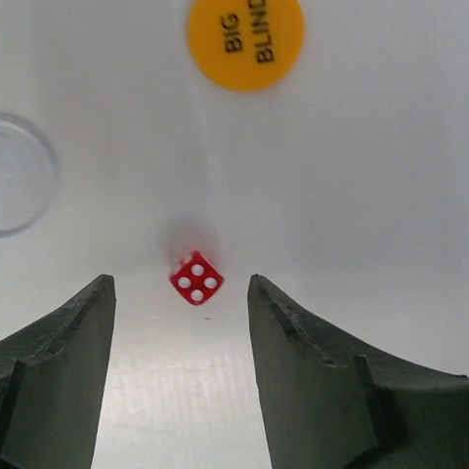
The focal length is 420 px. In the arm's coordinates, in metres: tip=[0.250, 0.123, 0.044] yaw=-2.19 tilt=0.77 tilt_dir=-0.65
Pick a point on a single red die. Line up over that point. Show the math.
Single red die: pixel (196, 278)
Spot straight below the gripper: (180, 268)
Error right in the picture ~ 0.007 m
Error up in the picture ~ -0.004 m
Picture right, in the arm's axes = (cos(yaw), sin(yaw)) = (cos(-2.19), sin(-2.19)) = (-0.580, -0.814)
Picture up, in the arm's axes = (-sin(yaw), cos(yaw)) = (0.814, -0.580)
Move = error right * picture right + error up * picture up = 0.007 * (-0.580, -0.814) + (-0.004) * (0.814, -0.580) = (-0.007, -0.003) m
Target = tip + move = (0.250, 0.123) + (-0.007, -0.003) = (0.243, 0.120) m
Length of the move = sqrt((-0.007)**2 + (-0.003)**2) = 0.008 m
Already lined up (within 0.02 m)? 0.008 < 0.02, so yes
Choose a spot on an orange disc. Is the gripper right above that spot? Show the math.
Orange disc: pixel (245, 39)
Spot straight below the gripper: (180, 268)
Error right in the picture ~ 0.028 m
Error up in the picture ~ 0.095 m
Picture right, in the arm's axes = (cos(yaw), sin(yaw)) = (cos(-2.19), sin(-2.19)) = (-0.580, -0.814)
Picture up, in the arm's axes = (-sin(yaw), cos(yaw)) = (0.814, -0.580)
Move = error right * picture right + error up * picture up = 0.028 * (-0.580, -0.814) + 0.095 * (0.814, -0.580) = (0.061, -0.078) m
Target = tip + move = (0.250, 0.123) + (0.061, -0.078) = (0.311, 0.045) m
Length of the move = sqrt(0.061**2 + (-0.078)**2) = 0.099 m
Lined up (within 0.02 m)? 0.099 >= 0.02, so no
